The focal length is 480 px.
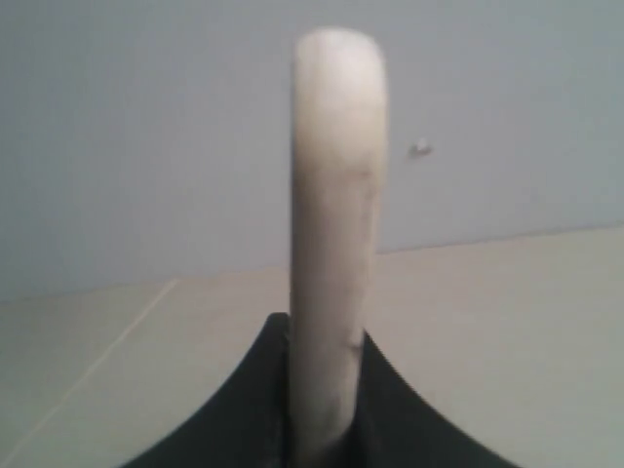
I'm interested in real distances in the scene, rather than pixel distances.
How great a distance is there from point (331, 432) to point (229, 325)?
56.7 centimetres

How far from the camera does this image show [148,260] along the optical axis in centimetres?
85.9

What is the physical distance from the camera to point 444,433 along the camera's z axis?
70mm

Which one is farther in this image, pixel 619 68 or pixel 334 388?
pixel 619 68

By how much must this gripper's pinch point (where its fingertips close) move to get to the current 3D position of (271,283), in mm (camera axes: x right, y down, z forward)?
(-54, 64, 556)

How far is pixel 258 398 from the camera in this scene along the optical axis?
7.9cm

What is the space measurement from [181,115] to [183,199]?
0.144m

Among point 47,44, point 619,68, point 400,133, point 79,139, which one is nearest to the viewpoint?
point 619,68

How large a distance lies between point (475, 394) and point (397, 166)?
24.8 centimetres

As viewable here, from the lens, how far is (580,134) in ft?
1.399

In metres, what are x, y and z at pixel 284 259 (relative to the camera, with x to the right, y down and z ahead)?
(-0.039, 0.066, 0.701)

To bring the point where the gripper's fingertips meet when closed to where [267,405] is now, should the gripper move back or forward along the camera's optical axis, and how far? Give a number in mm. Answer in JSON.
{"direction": "back", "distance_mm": 43}

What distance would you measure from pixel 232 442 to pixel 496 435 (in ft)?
1.052

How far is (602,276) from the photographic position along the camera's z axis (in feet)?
1.375

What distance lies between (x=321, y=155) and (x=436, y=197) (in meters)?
0.483

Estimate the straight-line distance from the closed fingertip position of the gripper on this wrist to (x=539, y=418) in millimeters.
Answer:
280

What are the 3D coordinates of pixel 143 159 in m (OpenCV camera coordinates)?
(-0.244, -0.081, 0.706)

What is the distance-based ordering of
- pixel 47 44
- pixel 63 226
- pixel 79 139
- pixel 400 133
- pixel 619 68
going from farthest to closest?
1. pixel 63 226
2. pixel 79 139
3. pixel 47 44
4. pixel 400 133
5. pixel 619 68

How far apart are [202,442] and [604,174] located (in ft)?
1.544

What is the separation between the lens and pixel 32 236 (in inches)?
38.74

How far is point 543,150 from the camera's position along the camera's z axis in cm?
44.9

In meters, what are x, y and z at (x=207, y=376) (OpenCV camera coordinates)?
(-0.118, 0.185, 0.550)

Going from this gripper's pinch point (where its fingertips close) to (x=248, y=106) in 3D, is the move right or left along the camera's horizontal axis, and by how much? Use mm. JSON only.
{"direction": "left", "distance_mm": 73}

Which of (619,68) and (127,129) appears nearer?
(619,68)

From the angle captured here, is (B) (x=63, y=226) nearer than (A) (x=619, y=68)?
No

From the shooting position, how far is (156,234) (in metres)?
0.802

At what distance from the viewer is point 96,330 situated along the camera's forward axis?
82.2cm
